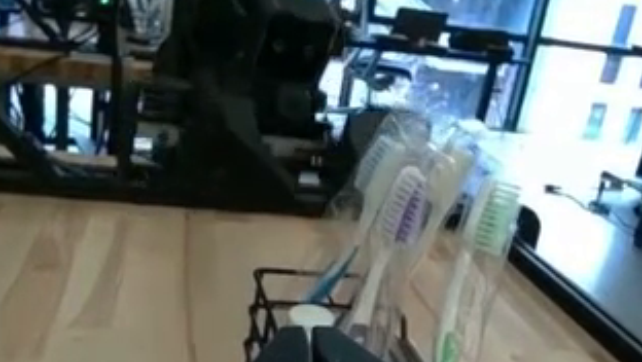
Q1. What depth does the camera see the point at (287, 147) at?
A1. 402 mm from the camera.

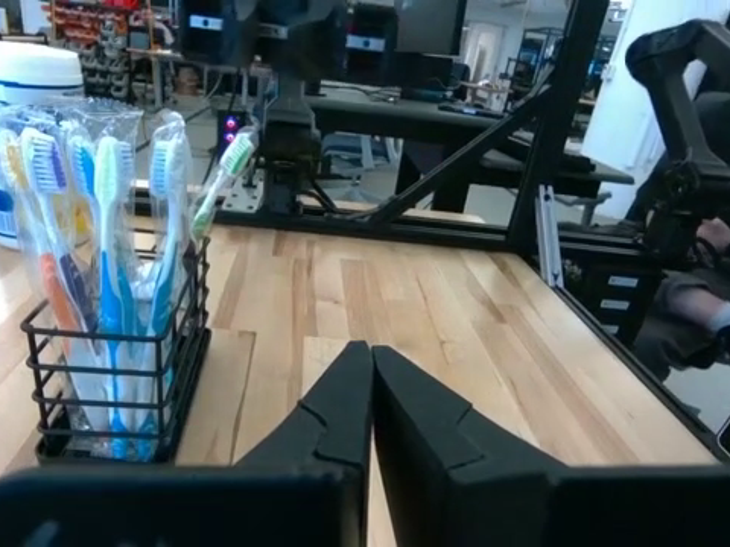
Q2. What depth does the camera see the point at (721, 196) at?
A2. 745 mm from the camera.

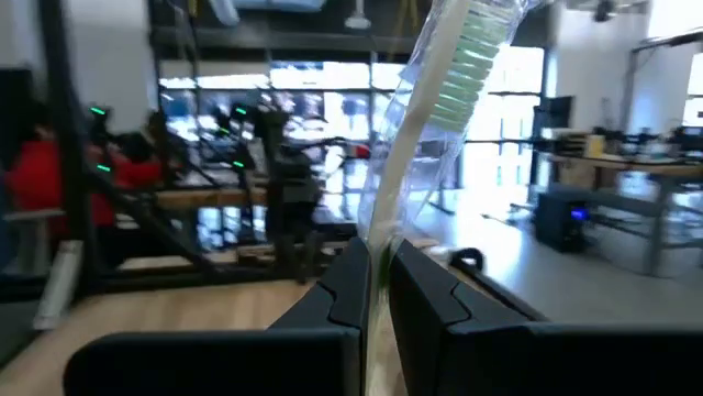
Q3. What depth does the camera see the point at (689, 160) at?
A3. 2682 mm from the camera.

